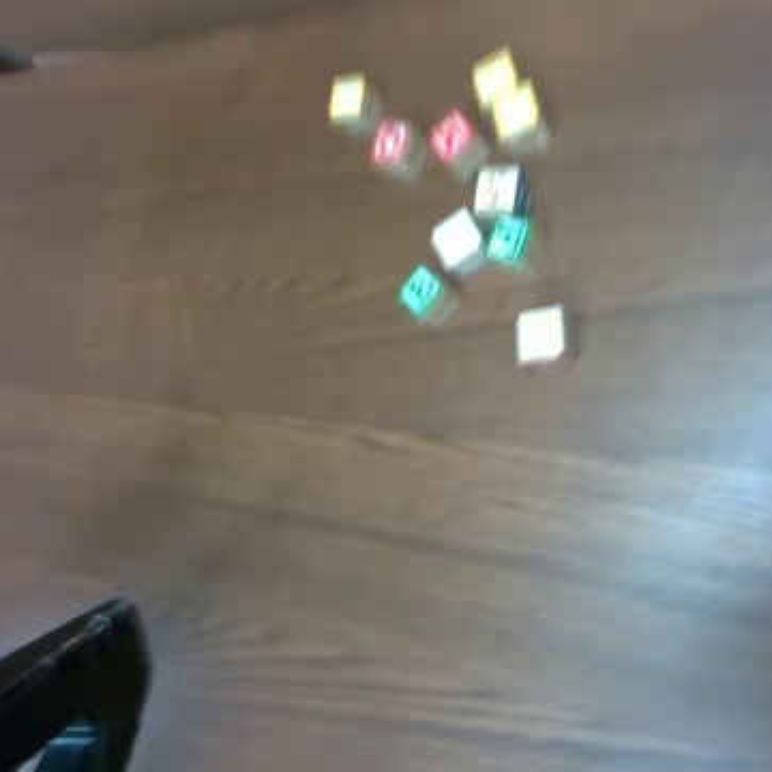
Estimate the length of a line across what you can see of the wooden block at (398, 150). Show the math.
Physical size: about 4.1 cm
Endpoints: (391, 174), (407, 123)
Size in the image = sqrt((407 - 391)^2 + (174 - 123)^2) = 53 px
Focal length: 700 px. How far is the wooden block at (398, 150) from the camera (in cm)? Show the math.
Depth = focal length * physical size / size in the image = 700 * 4.1 / 53 = 54.2 cm
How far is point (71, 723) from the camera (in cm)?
7.9
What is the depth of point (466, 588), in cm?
48.0
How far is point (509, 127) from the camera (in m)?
0.49
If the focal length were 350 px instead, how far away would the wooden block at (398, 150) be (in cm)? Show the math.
Depth = focal length * physical size / size in the image = 350 * 4.1 / 53 = 27.1 cm
